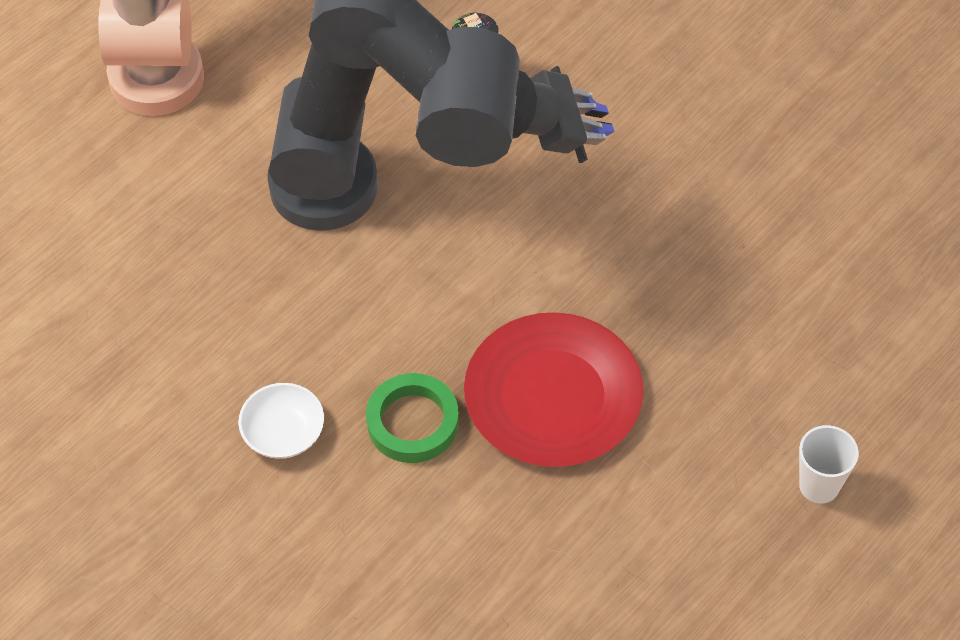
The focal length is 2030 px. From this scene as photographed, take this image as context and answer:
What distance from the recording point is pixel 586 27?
275.3cm

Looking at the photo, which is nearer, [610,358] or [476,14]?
[610,358]

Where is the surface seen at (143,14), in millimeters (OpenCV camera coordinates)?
(-425, -386, 2564)

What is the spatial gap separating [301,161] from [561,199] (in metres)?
0.35

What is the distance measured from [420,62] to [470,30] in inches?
2.64

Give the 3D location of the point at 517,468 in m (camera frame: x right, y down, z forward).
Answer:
(0.044, 0.175, 2.389)

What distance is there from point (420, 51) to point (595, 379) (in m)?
0.47

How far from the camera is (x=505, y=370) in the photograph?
8.055 ft

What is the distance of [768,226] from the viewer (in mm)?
2573

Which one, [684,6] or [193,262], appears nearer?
[193,262]

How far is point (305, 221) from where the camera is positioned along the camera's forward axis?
255.9 cm

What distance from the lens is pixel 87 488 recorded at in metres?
2.38

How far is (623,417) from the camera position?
2.41 meters

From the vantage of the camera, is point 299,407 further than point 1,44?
No

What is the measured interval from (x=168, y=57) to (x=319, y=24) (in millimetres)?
407

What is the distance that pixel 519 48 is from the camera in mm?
2735

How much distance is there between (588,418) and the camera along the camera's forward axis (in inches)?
95.26

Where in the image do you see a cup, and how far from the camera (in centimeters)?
[825, 462], 236.8 centimeters
